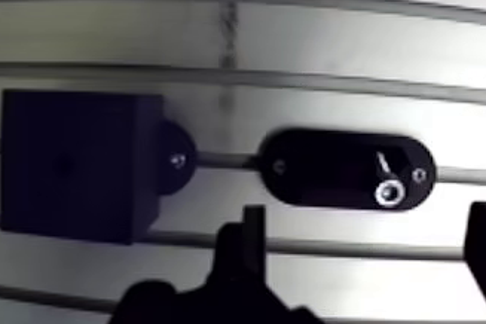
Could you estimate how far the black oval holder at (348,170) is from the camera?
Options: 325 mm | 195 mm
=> 325 mm
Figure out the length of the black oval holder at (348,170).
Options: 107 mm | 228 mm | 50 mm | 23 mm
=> 107 mm
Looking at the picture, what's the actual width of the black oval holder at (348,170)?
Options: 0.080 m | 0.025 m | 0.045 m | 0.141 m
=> 0.045 m
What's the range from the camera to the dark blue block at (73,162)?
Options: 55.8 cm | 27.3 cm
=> 27.3 cm
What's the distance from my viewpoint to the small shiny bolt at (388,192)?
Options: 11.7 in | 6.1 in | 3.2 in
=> 11.7 in
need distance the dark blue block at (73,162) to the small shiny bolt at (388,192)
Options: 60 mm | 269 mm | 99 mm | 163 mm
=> 163 mm
